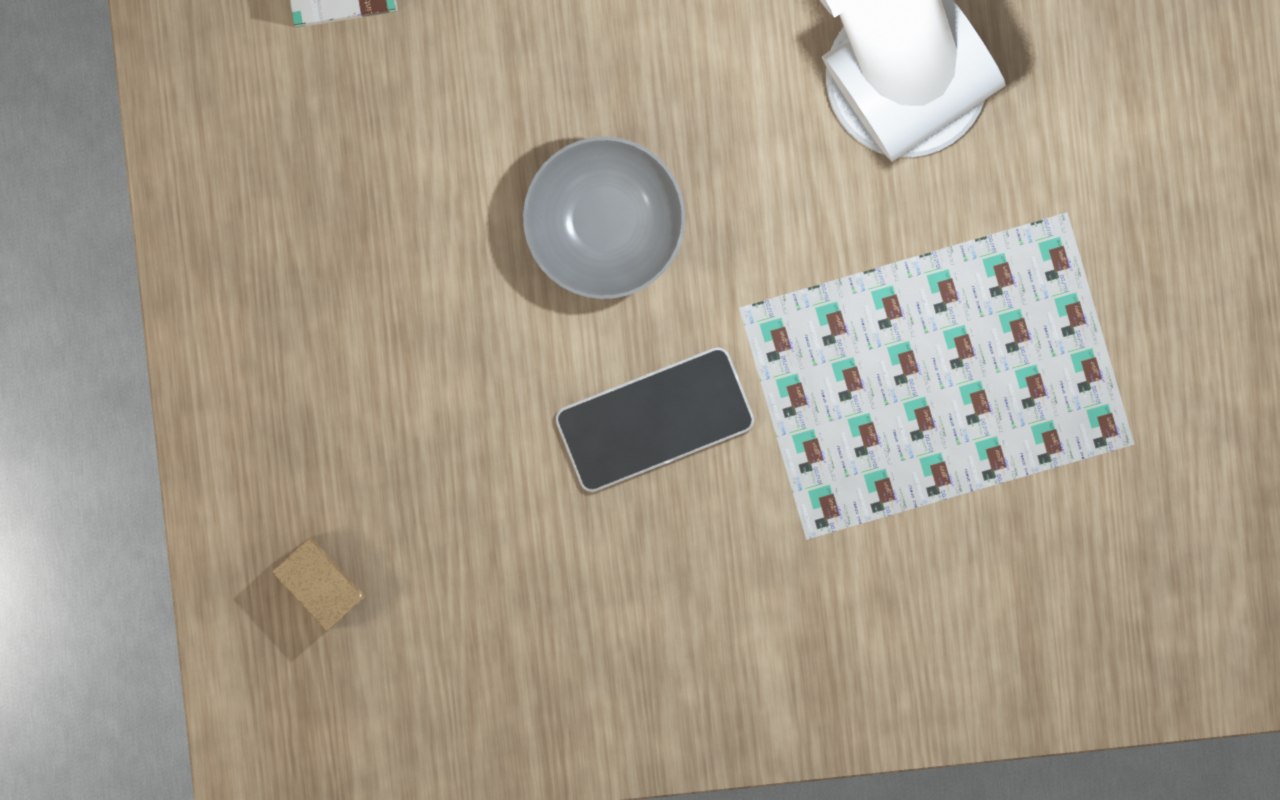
> Along the viewing direction, how far away is the spot at pixel 1214,654?
Approximately 4.50 meters
> Would the bowl seen at 604,217 be more than 7.6 meters from the camera in this shot? (yes/no)
No
> So how far is the bowl seen at 604,217 from the box seen at 319,584?
Approximately 0.40 meters
> What's the distance to the box seen at 319,584 from the camera position?
Approximately 4.47 meters
